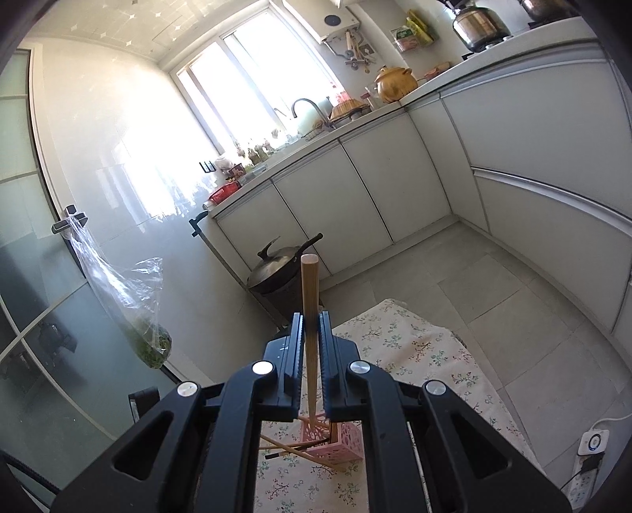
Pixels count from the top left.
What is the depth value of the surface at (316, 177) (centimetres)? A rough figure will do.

120 cm

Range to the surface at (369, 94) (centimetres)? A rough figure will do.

133 cm

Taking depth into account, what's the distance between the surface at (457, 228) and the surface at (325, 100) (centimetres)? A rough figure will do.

121 cm

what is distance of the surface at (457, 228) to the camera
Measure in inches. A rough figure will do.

48 in

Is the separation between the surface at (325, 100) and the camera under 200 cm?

Yes

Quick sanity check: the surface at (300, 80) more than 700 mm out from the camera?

Yes

